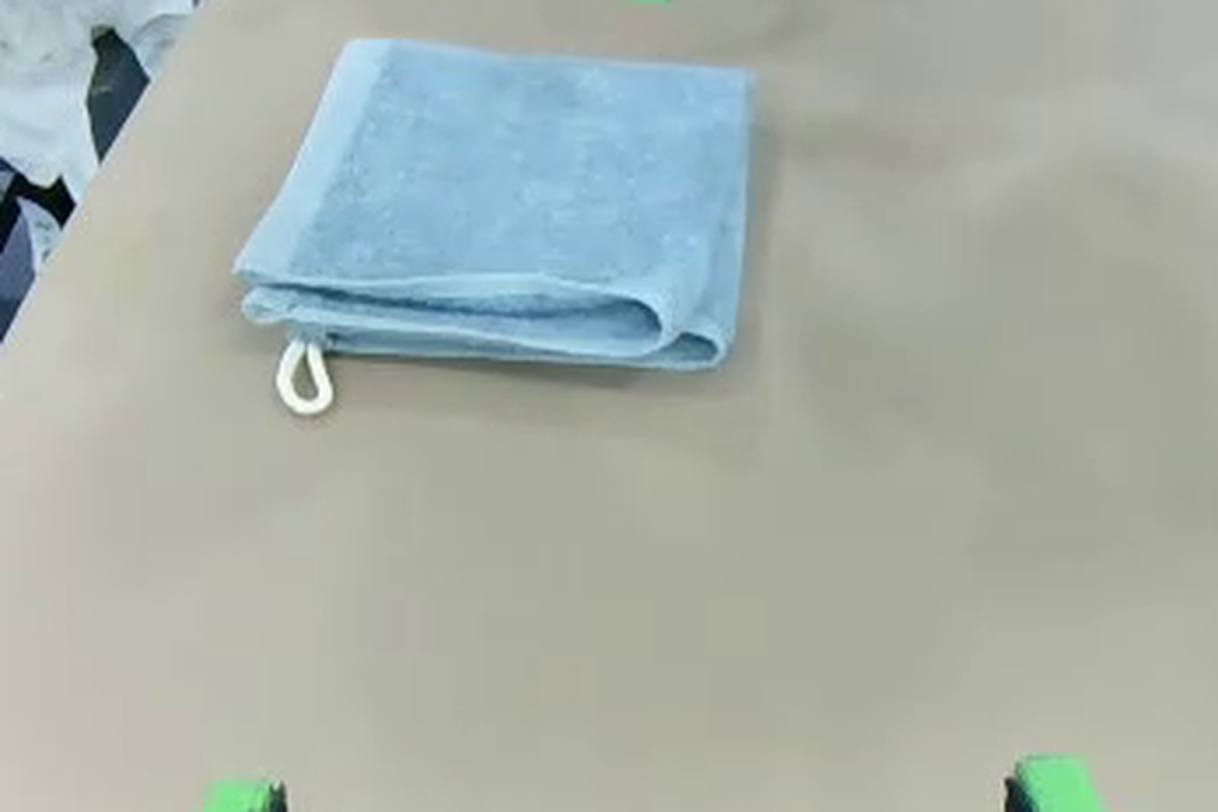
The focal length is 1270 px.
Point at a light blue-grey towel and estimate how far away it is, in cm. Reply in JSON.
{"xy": [477, 204], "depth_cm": 52.0}
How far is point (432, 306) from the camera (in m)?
0.487
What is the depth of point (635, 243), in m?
0.509
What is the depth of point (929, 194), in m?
0.535
